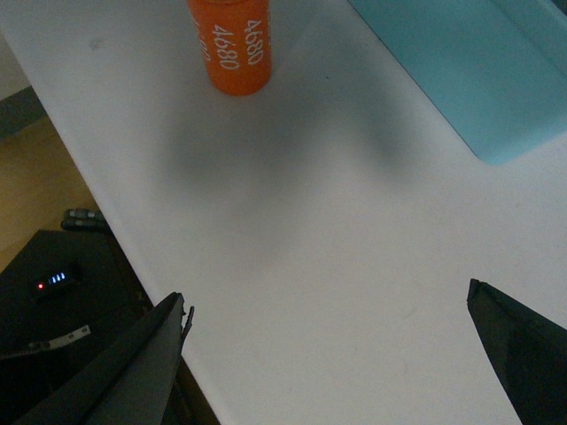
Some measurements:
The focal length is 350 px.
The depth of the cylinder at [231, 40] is 0.19 m.
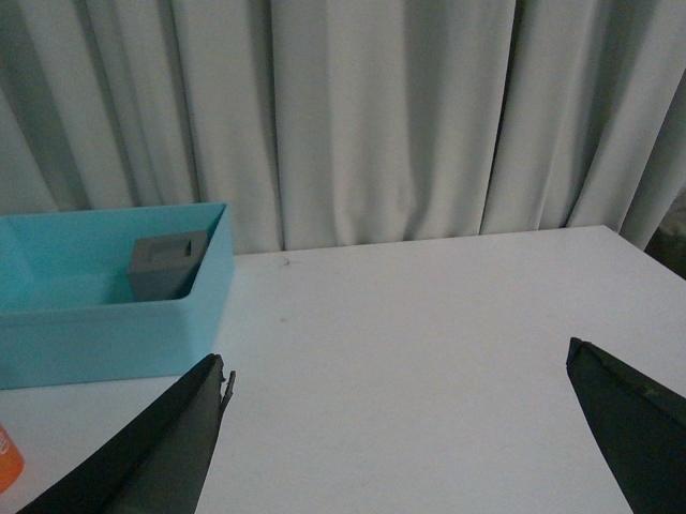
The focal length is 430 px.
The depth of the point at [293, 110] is 0.55 m.
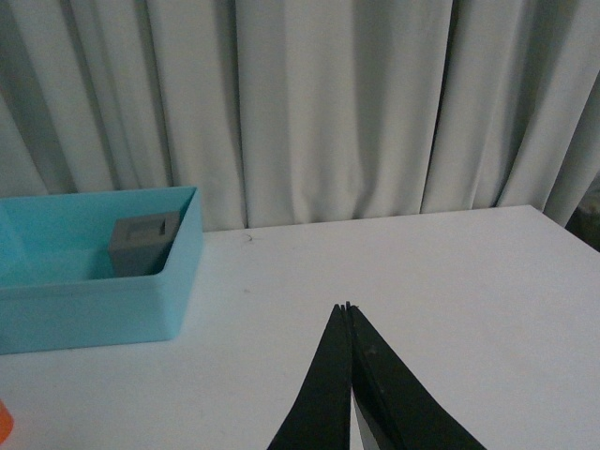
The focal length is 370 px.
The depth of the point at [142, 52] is 0.50 m.
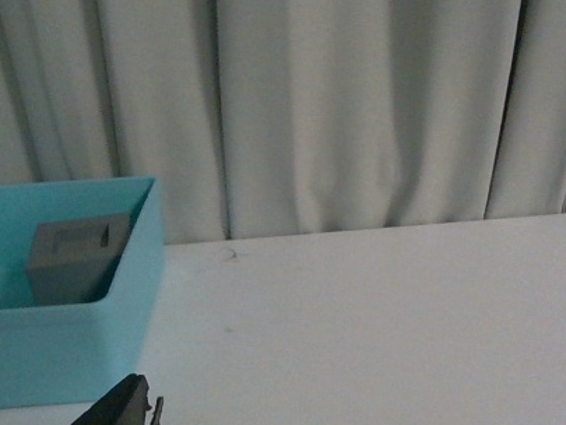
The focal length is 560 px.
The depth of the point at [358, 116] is 0.63 m.
